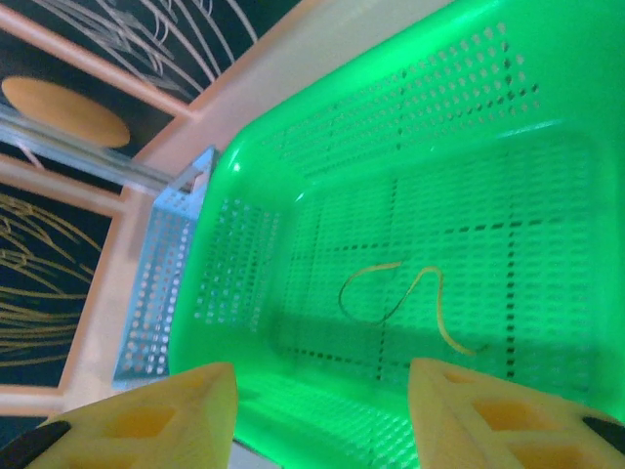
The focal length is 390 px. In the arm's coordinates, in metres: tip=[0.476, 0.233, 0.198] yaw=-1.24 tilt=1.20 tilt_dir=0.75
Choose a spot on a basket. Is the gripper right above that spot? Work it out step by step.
Basket: at (254, 254)
Going straight down, the gripper lands at: (576, 426)
Error right in the image ≈ -0.243 m
Error up in the image ≈ 0.188 m
Image right, in the arm's axes = (cos(yaw), sin(yaw)) = (cos(-1.24), sin(-1.24)) = (0.325, -0.946)
Image up, in the arm's axes = (-sin(yaw), cos(yaw)) = (0.946, 0.325)
Move = error right × image right + error up × image up = -0.243 × (0.325, -0.946) + 0.188 × (0.946, 0.325) = (0.099, 0.291) m
Target = tip + move = (0.476, 0.233) + (0.099, 0.291) = (0.575, 0.524) m
Distance to move = √(0.099² + 0.291²) = 0.307 m
Lined up (within 0.02 m)? 0.307 ≥ 0.02, so no
